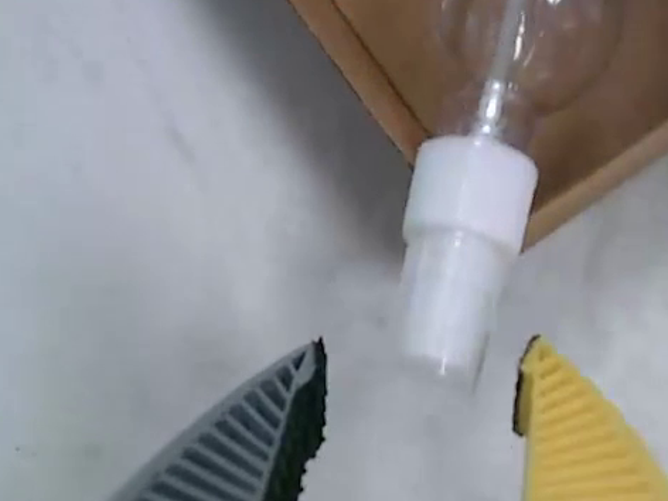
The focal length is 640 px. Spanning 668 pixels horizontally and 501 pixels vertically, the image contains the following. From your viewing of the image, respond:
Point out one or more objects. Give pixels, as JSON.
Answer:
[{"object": "clear plastic bottle", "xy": [518, 9]}]

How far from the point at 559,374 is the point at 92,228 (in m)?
0.146

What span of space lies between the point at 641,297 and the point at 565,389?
0.066 metres

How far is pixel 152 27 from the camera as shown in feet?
0.615

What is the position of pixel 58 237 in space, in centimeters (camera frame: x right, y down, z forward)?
(-8.5, -0.4, 20.4)

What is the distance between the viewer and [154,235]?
0.641 ft

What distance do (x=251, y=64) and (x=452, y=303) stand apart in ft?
0.325

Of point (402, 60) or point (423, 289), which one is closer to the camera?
point (423, 289)

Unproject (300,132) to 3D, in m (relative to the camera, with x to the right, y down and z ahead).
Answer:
(-0.009, -0.033, 0.180)

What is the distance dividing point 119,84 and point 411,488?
14.5 centimetres

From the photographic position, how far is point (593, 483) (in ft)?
0.289

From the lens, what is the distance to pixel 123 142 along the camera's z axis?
0.194 metres

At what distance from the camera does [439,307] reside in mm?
118

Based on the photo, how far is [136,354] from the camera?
0.202 m

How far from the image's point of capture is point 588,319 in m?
0.165

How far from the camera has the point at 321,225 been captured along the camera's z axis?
7.16 inches

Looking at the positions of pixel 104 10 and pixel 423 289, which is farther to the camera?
pixel 104 10
